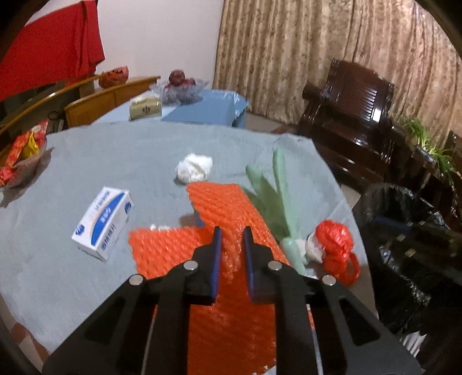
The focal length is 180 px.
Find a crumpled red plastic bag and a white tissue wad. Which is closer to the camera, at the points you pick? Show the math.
Crumpled red plastic bag: pixel (335, 245), depth ≈ 17.1 cm
White tissue wad: pixel (193, 170), depth ≈ 27.5 cm
Comparison: 17.1 < 27.5
Closer to the camera: crumpled red plastic bag
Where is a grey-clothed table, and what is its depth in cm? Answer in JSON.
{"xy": [115, 150], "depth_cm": 36.3}
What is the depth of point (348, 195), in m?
1.092
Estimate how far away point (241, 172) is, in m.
0.331
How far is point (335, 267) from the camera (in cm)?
16.8
